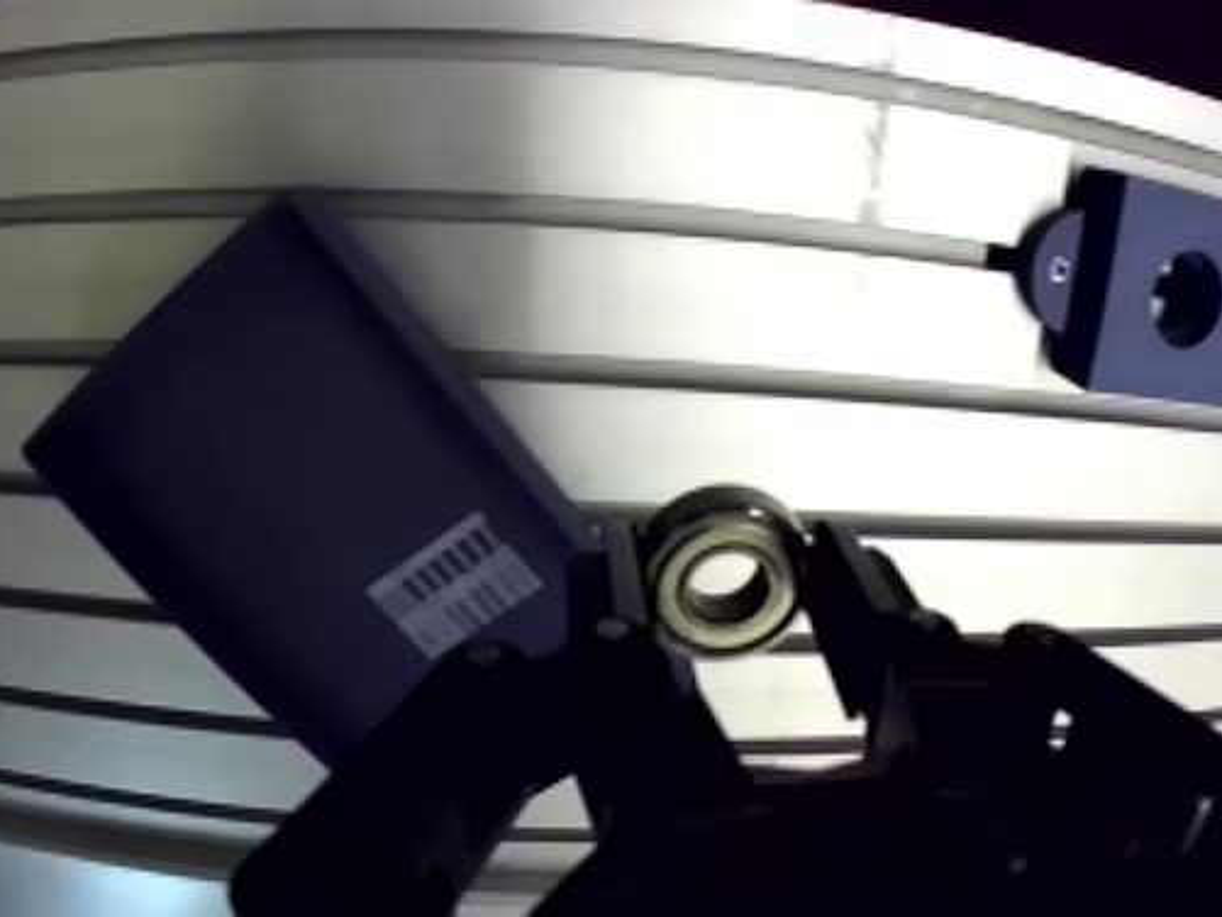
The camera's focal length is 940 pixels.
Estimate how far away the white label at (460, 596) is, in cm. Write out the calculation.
Actual size ≈ 3.5 cm
Endpoints: (426, 547), (482, 628)
Size in pixels = sqrt((482 - 426)^2 + (628 - 547)^2) = 98 px
Depth = focal length * actual size / size in pixels = 940 * 3.5 / 98 = 33.6 cm
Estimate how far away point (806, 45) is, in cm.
25.9
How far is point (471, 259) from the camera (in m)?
0.283
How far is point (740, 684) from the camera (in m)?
0.346
